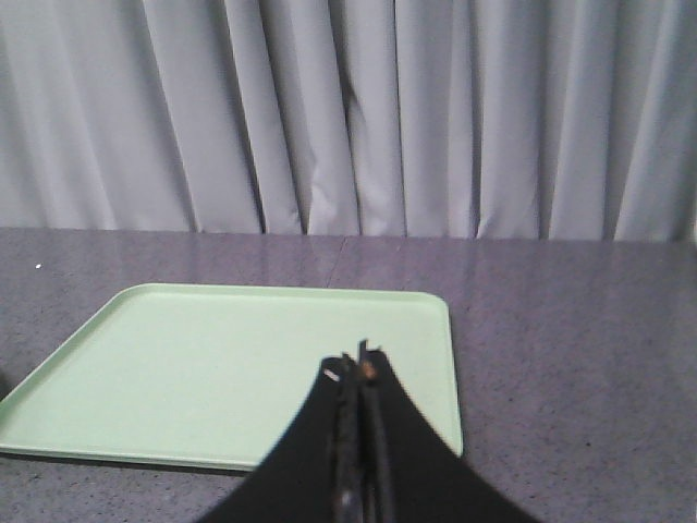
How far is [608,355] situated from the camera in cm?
50.7

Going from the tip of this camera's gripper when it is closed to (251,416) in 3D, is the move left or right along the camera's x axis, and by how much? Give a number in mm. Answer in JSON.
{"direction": "left", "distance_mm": 79}

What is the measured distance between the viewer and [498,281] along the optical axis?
65.5cm

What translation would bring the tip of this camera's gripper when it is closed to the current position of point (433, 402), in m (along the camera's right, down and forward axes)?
(0.071, 0.096, 0.331)

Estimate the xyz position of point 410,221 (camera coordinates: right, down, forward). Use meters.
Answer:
(0.097, -0.041, 0.800)

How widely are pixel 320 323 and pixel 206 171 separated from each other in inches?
13.92

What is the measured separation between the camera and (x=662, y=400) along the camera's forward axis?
448 mm

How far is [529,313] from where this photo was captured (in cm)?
58.3

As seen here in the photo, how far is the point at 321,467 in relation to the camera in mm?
72

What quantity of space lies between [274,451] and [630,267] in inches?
27.83

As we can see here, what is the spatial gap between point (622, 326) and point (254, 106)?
0.534m

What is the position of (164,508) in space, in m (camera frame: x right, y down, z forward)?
(-0.121, 0.174, 0.363)

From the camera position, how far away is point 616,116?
0.695 meters

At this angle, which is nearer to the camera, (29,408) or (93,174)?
(29,408)

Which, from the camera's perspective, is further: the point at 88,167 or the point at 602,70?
the point at 88,167

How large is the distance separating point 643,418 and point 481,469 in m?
0.146

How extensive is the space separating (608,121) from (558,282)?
0.224 meters

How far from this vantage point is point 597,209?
2.438 feet

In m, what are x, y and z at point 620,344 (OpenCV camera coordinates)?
(0.266, 0.093, 0.523)

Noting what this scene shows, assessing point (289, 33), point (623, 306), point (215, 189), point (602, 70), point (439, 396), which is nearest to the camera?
point (439, 396)

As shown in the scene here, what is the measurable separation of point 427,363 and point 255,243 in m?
0.379

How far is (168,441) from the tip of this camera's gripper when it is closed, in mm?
350

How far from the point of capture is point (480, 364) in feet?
1.642

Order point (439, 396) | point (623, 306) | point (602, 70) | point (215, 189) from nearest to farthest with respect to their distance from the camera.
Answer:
point (439, 396), point (623, 306), point (602, 70), point (215, 189)

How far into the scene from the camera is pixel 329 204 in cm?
80.3

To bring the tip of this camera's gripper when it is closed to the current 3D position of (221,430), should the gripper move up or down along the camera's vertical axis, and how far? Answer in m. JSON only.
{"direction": "down", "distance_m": 0.111}

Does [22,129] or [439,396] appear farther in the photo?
[22,129]
